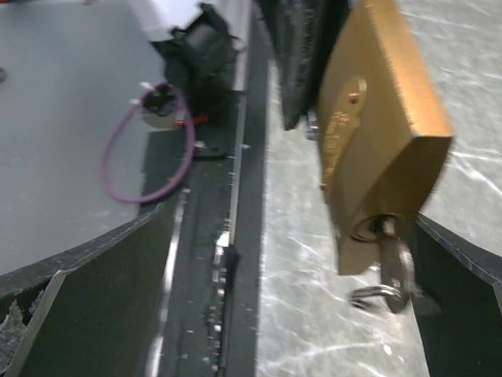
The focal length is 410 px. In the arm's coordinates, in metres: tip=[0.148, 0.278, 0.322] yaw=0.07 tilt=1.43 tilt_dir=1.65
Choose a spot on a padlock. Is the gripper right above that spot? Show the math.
Padlock: pixel (383, 132)
Going straight down, the gripper lands at: (318, 348)
Gap right in the picture ≈ 0.030 m
Gap up in the picture ≈ -0.008 m (measured parallel to the ground, though from here the point appears above the landing spot)
Picture right, in the arm's axes = (cos(yaw), sin(yaw)) = (cos(0.07), sin(0.07)) = (0.998, 0.070)
Picture up, in the arm's axes = (-sin(yaw), cos(yaw)) = (-0.070, 0.998)
Move = gap right × picture right + gap up × picture up = 0.030 × (0.998, 0.070) + (-0.008) × (-0.070, 0.998) = (0.030, -0.006) m
Target = tip + move = (0.148, 0.278) + (0.030, -0.006) = (0.178, 0.272) m
Length of the move = √(0.030² + (-0.006)²) = 0.031 m
Lined up (within 0.02 m)? 0.031 ≥ 0.02, so no
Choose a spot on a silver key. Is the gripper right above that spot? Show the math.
Silver key: pixel (395, 271)
Going straight down, the gripper lands at: (318, 348)
Gap right in the picture ≈ 0.033 m
Gap up in the picture ≈ -0.030 m (measured parallel to the ground, though from here the point appears above the landing spot)
Picture right, in the arm's axes = (cos(yaw), sin(yaw)) = (cos(0.07), sin(0.07)) = (0.998, 0.070)
Picture up, in the arm's axes = (-sin(yaw), cos(yaw)) = (-0.070, 0.998)
Move = gap right × picture right + gap up × picture up = 0.033 × (0.998, 0.070) + (-0.030) × (-0.070, 0.998) = (0.035, -0.028) m
Target = tip + move = (0.148, 0.278) + (0.035, -0.028) = (0.183, 0.250) m
Length of the move = √(0.035² + (-0.028)²) = 0.045 m
Lined up (within 0.02 m)? 0.045 ≥ 0.02, so no
